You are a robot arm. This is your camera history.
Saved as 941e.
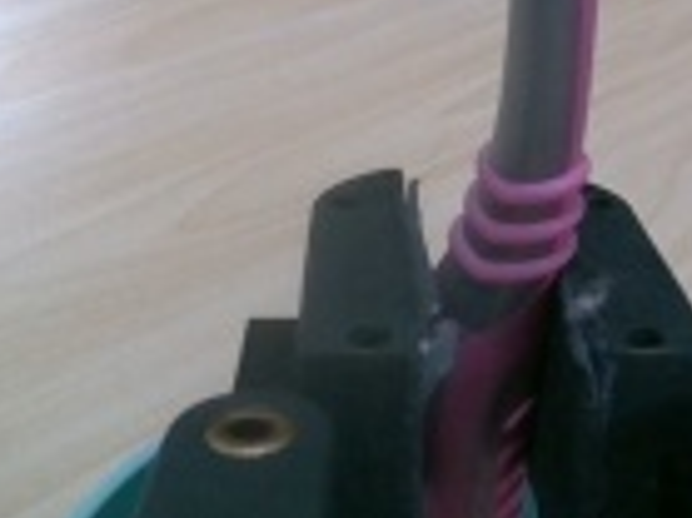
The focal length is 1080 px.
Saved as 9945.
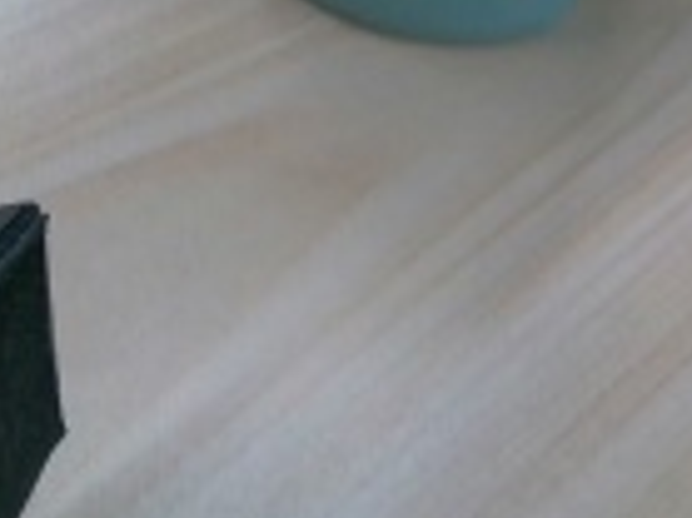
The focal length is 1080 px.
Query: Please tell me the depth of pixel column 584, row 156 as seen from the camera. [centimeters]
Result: 16.8 cm
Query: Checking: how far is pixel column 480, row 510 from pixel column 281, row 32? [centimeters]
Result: 8.2 cm
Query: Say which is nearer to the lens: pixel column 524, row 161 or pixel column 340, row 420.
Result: pixel column 340, row 420
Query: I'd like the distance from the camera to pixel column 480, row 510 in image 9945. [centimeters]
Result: 13.4 cm
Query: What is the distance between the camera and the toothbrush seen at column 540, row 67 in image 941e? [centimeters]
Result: 8.1 cm
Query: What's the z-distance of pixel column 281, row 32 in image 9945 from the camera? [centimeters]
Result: 17.2 cm
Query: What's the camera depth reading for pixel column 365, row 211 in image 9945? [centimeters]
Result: 15.5 cm
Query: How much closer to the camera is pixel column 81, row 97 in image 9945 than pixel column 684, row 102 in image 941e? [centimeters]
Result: 21.9 cm
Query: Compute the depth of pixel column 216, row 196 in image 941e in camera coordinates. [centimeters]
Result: 29.8 cm
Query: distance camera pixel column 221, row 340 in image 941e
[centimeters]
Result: 26.6 cm
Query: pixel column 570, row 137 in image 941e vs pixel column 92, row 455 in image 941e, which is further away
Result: pixel column 92, row 455 in image 941e
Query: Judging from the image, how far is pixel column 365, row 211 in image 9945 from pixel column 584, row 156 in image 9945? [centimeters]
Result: 3.8 cm
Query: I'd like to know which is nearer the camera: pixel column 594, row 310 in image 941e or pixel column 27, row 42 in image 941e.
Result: pixel column 594, row 310 in image 941e
